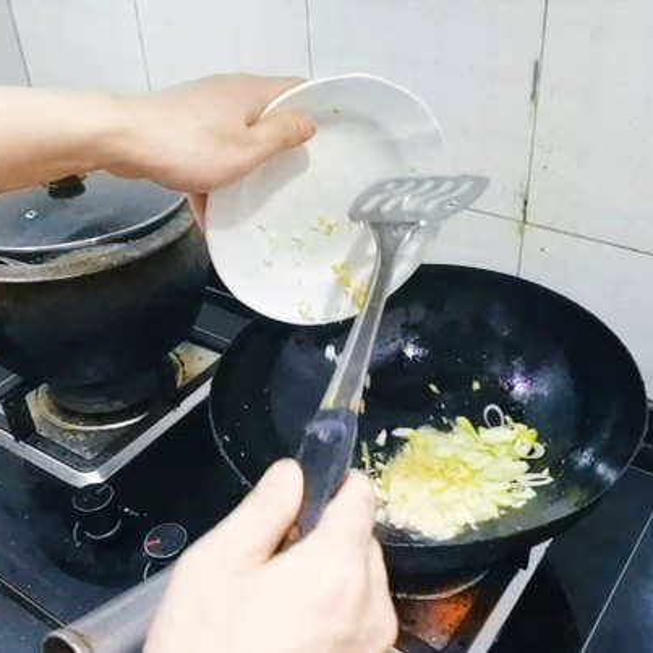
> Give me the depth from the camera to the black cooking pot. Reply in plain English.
29.5 inches or so.
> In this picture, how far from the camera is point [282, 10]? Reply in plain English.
Approximately 34.8 inches.
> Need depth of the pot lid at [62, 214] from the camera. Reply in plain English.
31.3 inches from the camera.
